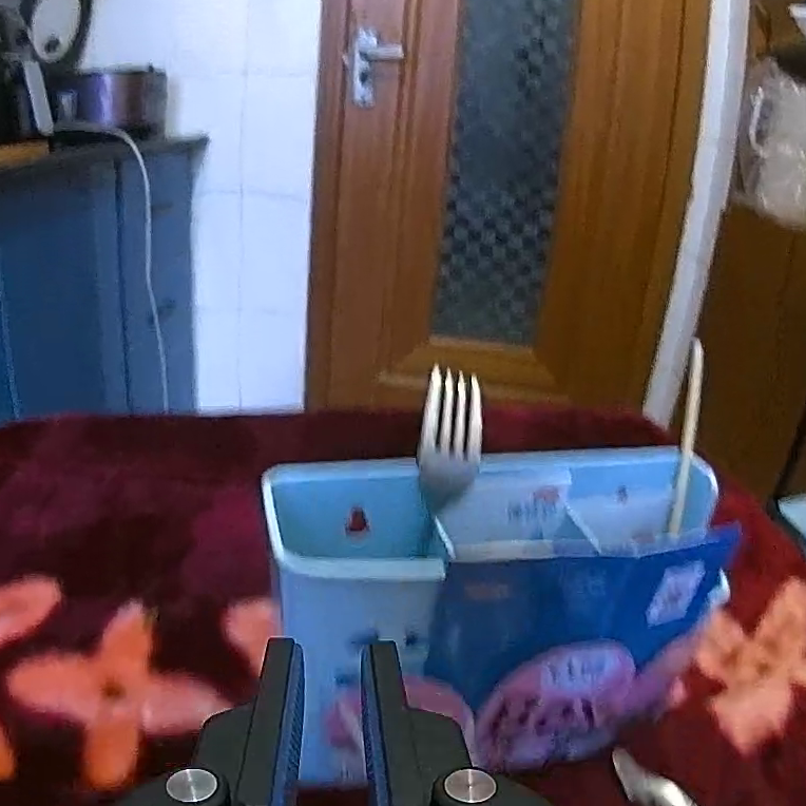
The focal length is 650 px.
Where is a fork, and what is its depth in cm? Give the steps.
Position in the image: (449, 443)
Edge pixels: (440, 512), (462, 371)
Size in the image = sqrt((462 - 440)**2 + (512 - 371)**2) = 143 px
Real size ~ 5.8 cm
Depth = focal length * real size / size in the image = 650 * 5.8 / 143 = 26.4 cm
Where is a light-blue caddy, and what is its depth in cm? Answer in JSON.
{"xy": [352, 580], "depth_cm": 19.4}
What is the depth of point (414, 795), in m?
0.08
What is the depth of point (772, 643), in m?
0.33
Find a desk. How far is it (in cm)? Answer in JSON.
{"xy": [99, 506], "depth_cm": 39.5}
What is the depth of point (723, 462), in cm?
112.6
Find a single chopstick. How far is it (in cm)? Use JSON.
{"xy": [687, 443], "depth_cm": 26.4}
